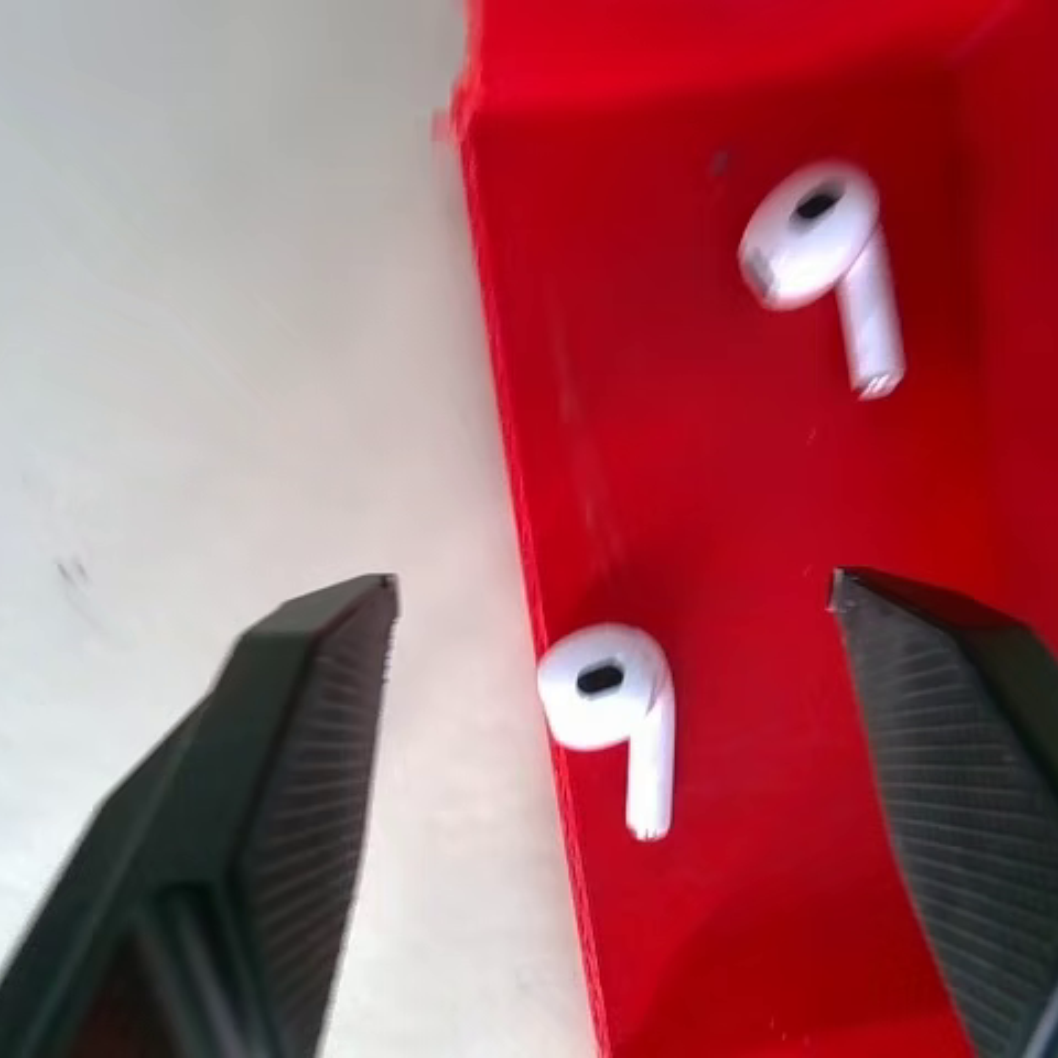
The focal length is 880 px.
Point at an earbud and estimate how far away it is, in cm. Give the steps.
Pixel: (814, 241)
Opposite edges: (758, 295), (889, 274)
Apparent size = √((889 − 758)² + (295 − 274)²) = 133 px
True size ≈ 1.9 cm
Distance from the camera = focal length × true size / apparent size = 880 × 1.9 / 133 = 12.6 cm
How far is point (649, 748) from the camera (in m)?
0.127
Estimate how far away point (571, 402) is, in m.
0.132
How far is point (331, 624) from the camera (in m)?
0.081
